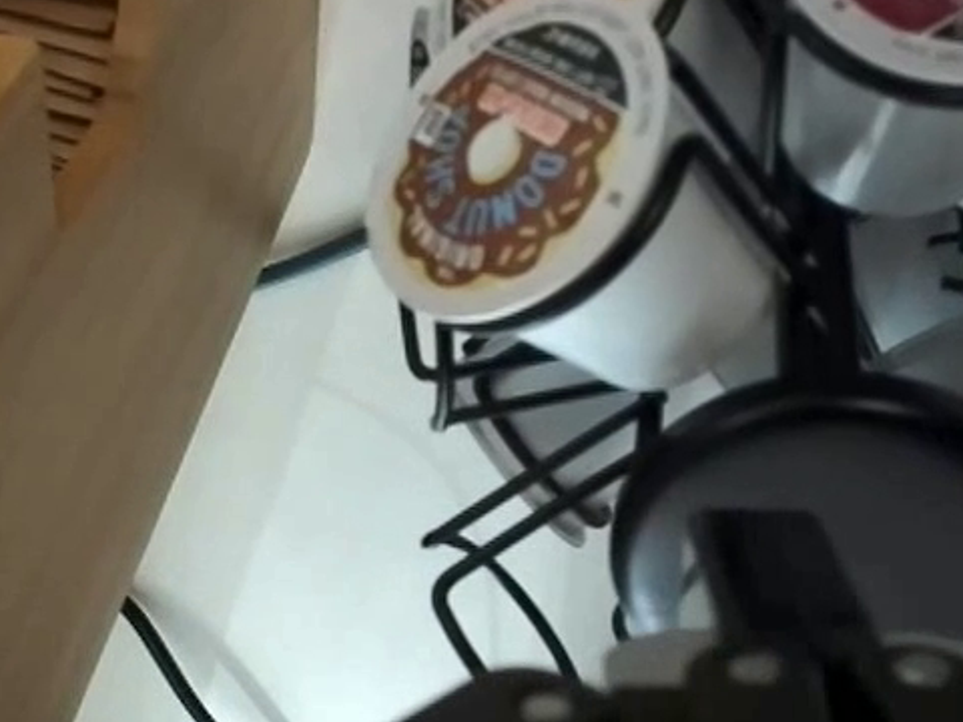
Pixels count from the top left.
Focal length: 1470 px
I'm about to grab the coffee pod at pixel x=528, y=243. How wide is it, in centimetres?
4.3
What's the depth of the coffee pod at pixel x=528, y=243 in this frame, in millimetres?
197
